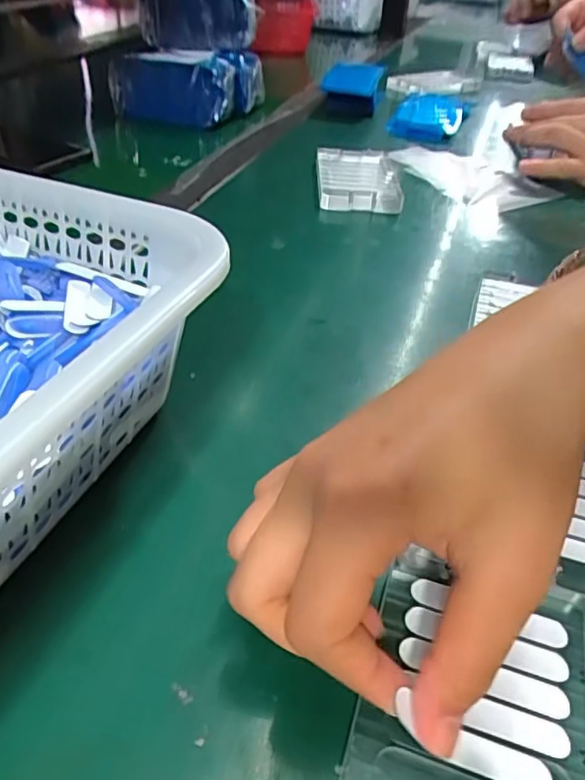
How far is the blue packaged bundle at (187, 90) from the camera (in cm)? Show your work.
Edge pixels: (109, 90), (265, 90)
True size: about 18.4 cm
Apparent size = 265 - 109 = 156 px
Focal length: about 580 px
Depth = focal length * true size / apparent size = 580 * 18.4 / 156 = 68.4 cm
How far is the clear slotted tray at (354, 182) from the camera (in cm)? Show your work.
Edge pixels: (316, 181), (400, 181)
True size: about 7.5 cm
Apparent size = 400 - 316 = 84 px
Depth = focal length * true size / apparent size = 580 * 7.5 / 84 = 51.8 cm
